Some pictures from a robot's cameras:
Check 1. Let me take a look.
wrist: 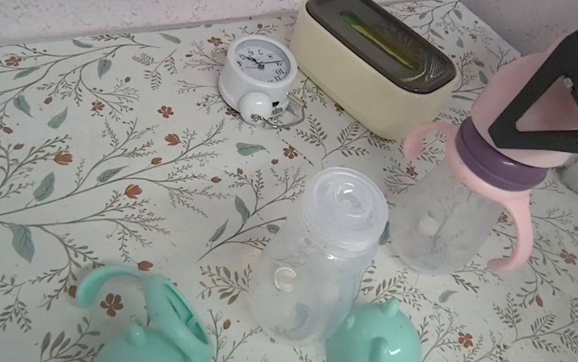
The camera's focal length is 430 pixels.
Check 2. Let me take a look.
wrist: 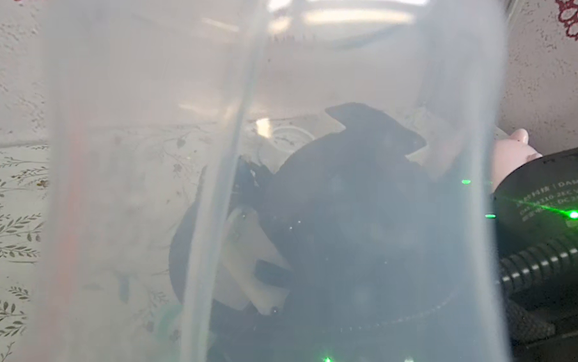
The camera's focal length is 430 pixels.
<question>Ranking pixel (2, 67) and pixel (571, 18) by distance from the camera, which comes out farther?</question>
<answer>pixel (571, 18)</answer>
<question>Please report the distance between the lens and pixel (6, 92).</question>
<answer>Close to 21.6 inches.</answer>
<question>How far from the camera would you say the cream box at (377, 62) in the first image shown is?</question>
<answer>Somewhere near 19.2 inches.</answer>
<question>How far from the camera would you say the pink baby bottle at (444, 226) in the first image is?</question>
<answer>It's roughly 14.9 inches from the lens.</answer>
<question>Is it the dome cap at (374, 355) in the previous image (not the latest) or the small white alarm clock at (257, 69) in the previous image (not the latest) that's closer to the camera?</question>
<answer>The dome cap is the nearer one.</answer>
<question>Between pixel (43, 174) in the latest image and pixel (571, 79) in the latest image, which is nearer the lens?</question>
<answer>Pixel (43, 174) in the latest image, I think.</answer>
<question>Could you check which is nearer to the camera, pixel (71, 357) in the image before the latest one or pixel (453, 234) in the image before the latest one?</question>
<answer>Pixel (71, 357) in the image before the latest one is closest.</answer>
